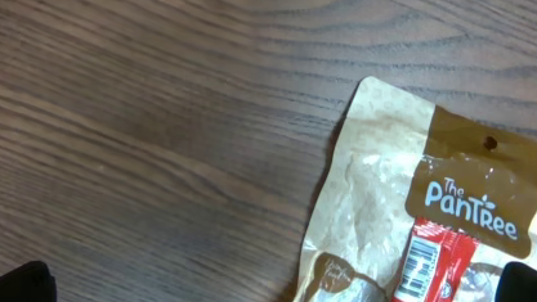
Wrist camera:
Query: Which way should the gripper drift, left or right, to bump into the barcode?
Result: right
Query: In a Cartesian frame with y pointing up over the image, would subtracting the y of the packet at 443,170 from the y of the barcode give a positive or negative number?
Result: negative
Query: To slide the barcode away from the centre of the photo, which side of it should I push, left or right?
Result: left
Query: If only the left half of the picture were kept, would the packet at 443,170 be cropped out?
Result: yes
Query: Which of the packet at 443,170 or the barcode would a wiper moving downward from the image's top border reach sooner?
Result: the packet
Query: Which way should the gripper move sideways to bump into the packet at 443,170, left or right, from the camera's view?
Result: right
